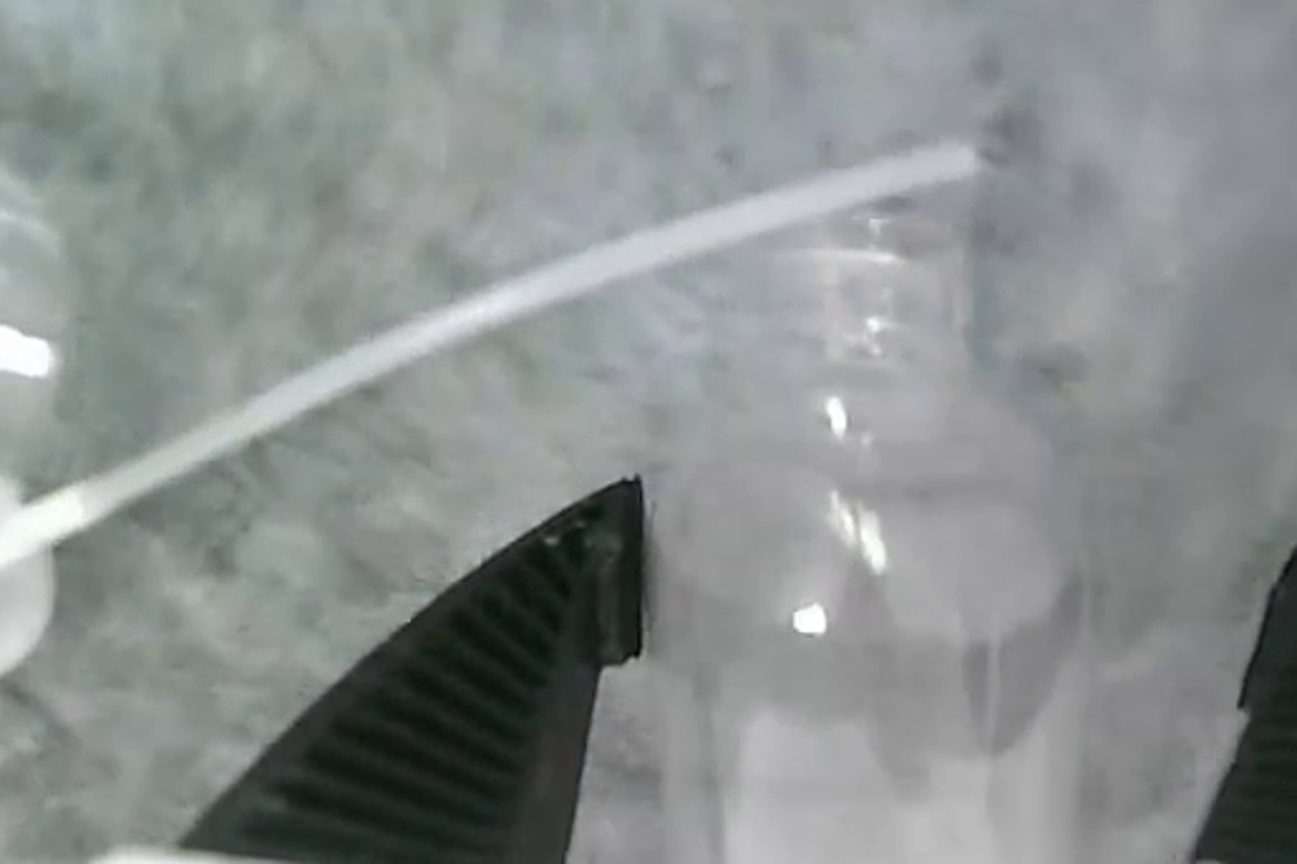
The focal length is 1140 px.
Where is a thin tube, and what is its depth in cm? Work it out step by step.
Position in the image: (567, 278)
Opposite edges: (0, 526), (952, 141)
Size in pixels = √((952 - 0)² + (526 - 141)²) = 1027 px
Actual size ≈ 10.8 cm
Distance = focal length × actual size / size in pixels = 1140 × 10.8 / 1027 = 12.0 cm
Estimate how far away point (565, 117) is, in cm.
11.0
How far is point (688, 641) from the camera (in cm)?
12.8
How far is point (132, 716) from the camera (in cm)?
13.5
